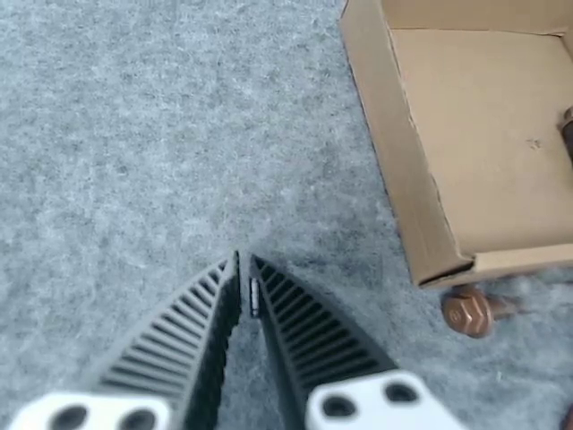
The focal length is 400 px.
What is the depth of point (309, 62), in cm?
22.0
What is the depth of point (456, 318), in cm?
16.3
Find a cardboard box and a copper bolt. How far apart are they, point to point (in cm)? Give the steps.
Cardboard box: at (464, 81), depth: about 22.5 cm
Copper bolt: at (470, 313), depth: about 16.0 cm
Gap across the image: about 11.6 cm
Depth gap = 22.5 - 16.0 = 6.5 cm
Total distance = sqrt(gap across the image^2 + depth gap^2) = sqrt(11.6^2 + 6.5^2) = 13.3 cm
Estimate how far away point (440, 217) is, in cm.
14.6
